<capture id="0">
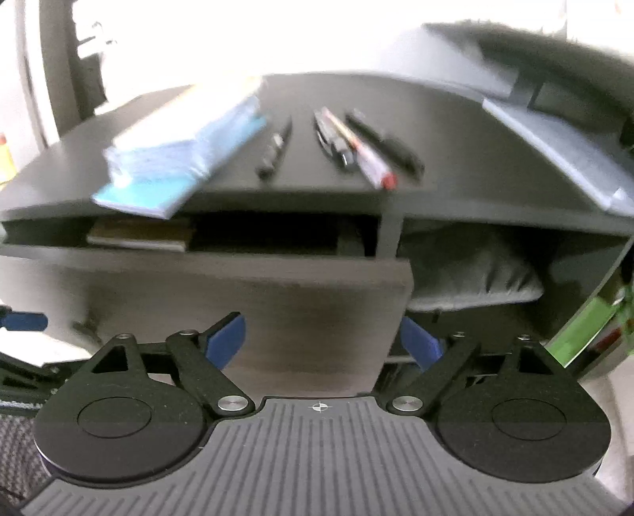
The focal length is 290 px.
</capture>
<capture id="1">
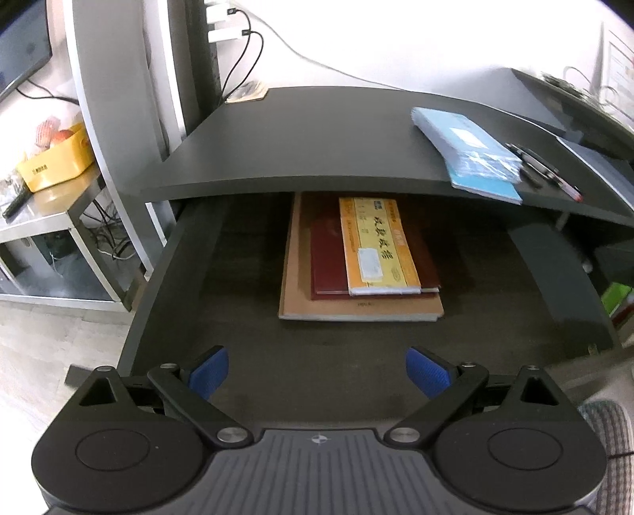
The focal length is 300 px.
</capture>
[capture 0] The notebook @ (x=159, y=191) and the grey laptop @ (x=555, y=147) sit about 38.7 centimeters from each other.
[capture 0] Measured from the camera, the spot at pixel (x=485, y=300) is 39.2 centimeters away.
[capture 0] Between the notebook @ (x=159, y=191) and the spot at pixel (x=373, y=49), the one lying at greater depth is the spot at pixel (x=373, y=49).
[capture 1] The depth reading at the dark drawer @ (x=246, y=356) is 30.6 centimeters.
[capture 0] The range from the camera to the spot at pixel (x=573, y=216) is 16.9 centimeters.
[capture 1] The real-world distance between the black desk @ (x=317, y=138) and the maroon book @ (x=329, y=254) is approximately 15.3 centimeters.
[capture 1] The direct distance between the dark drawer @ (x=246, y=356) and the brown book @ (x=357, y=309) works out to 13.4 centimeters.
